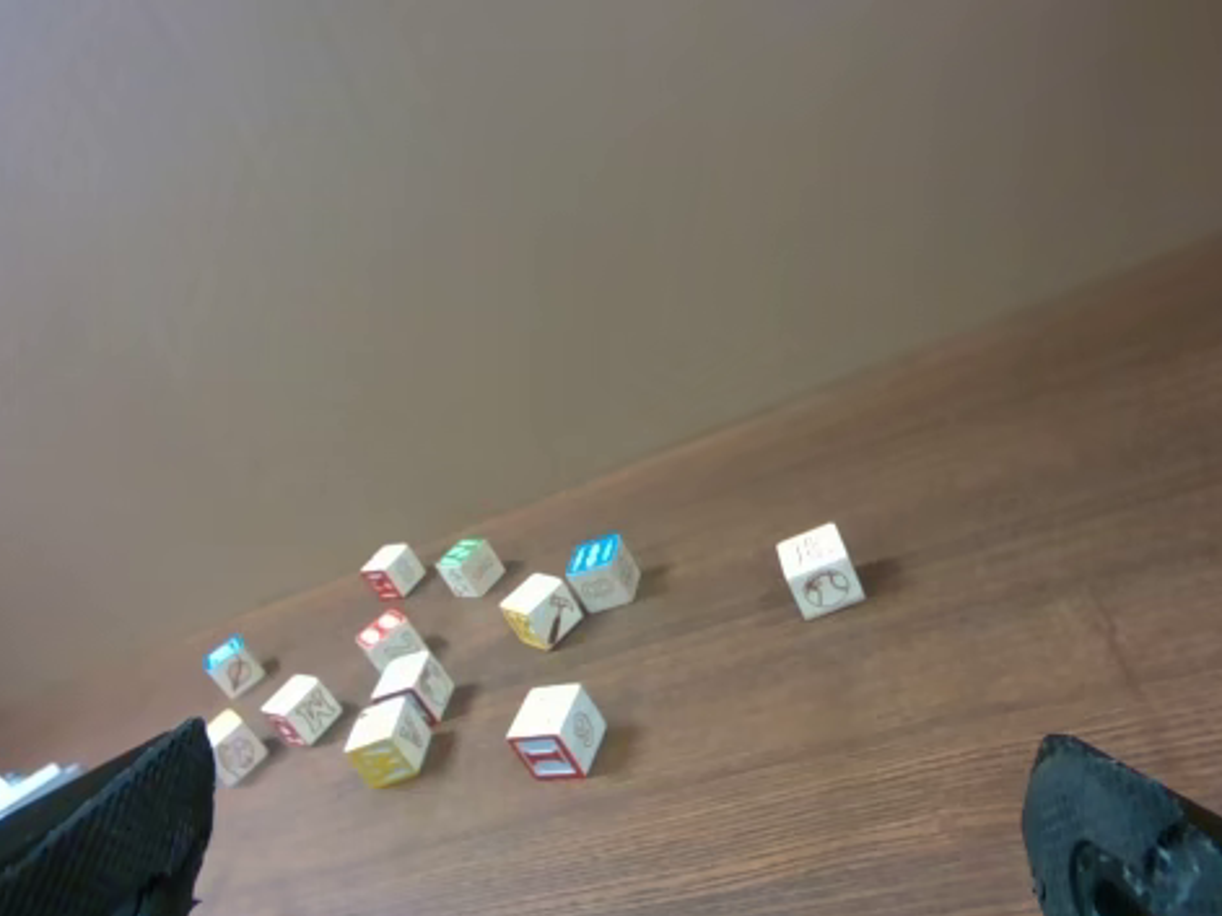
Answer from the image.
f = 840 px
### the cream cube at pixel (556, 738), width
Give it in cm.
3.8

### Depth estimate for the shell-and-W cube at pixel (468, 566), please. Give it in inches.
22.4

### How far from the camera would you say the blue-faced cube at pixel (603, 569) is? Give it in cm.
47.3

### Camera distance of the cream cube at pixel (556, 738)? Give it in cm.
36.5

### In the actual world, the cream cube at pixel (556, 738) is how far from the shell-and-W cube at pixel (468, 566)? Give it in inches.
8.8

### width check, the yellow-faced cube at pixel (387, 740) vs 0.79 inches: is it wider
Yes

